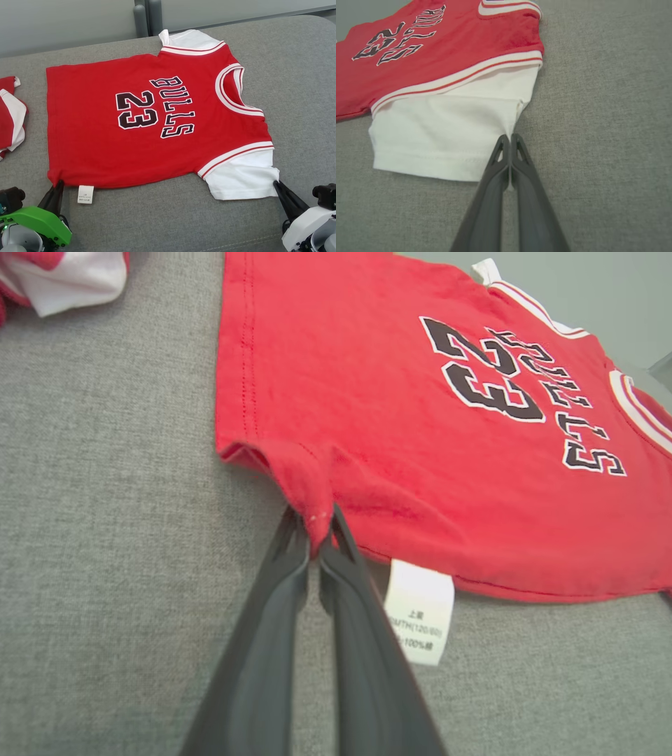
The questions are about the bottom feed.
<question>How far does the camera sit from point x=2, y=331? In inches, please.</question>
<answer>4.4 inches.</answer>
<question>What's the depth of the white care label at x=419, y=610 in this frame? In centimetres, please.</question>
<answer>11.6 centimetres.</answer>
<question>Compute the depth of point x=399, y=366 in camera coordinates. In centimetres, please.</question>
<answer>20.2 centimetres.</answer>
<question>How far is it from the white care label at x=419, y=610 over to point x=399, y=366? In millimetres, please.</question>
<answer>145 millimetres.</answer>
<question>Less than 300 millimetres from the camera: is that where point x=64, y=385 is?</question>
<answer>Yep.</answer>
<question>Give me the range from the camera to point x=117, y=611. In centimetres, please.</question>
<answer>9.5 centimetres.</answer>
